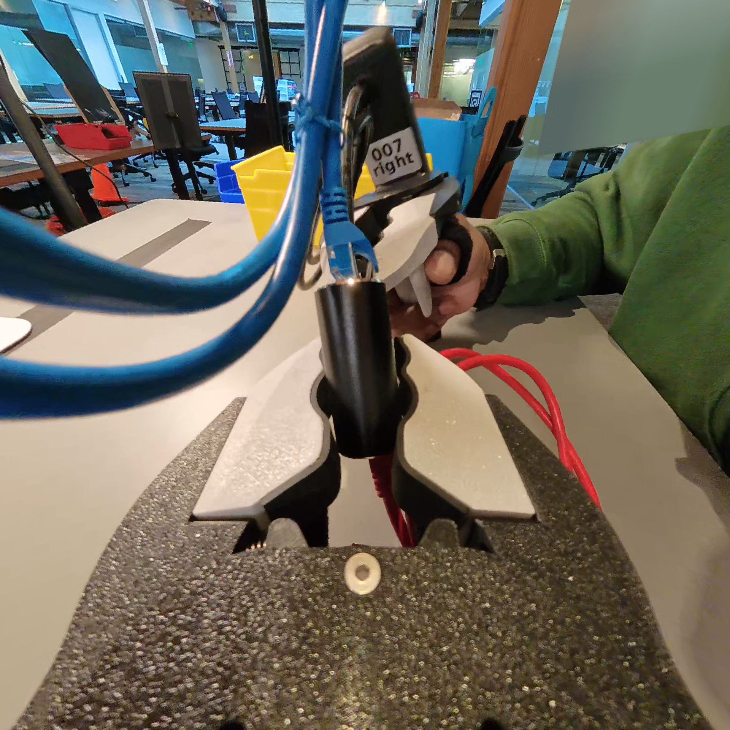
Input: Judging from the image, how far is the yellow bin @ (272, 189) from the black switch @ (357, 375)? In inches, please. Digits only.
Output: 17.1
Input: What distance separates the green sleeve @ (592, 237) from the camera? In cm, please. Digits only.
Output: 31.3
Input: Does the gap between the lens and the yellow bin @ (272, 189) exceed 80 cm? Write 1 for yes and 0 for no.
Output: 0
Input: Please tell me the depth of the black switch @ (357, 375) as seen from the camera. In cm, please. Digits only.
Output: 9.1
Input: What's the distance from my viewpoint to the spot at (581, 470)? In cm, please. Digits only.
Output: 19.6
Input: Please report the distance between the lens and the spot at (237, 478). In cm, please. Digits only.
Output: 6.9
